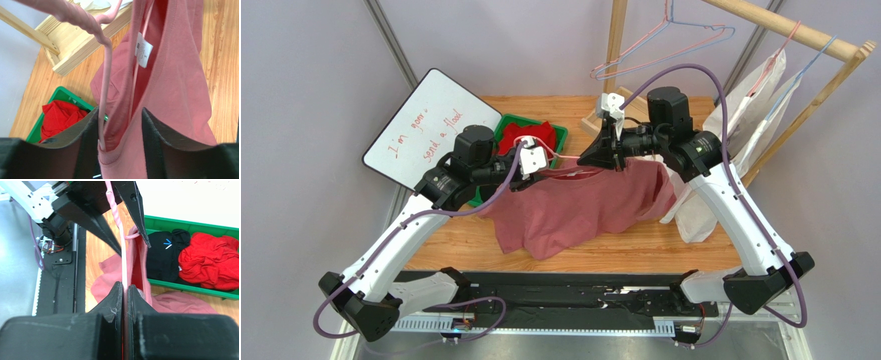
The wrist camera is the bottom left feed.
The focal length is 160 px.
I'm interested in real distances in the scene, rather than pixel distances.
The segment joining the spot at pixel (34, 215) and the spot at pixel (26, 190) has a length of 6 centimeters.
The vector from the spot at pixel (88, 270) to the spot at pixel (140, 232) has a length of 38 centimeters.
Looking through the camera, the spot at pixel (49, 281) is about 56 centimeters away.
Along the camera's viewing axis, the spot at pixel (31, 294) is 55 centimeters out.
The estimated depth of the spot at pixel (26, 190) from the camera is 42 centimeters.
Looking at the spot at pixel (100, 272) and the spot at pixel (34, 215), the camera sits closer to the spot at pixel (34, 215).
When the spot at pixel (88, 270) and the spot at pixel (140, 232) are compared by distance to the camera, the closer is the spot at pixel (140, 232).
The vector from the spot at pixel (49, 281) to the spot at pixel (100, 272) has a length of 18 centimeters.
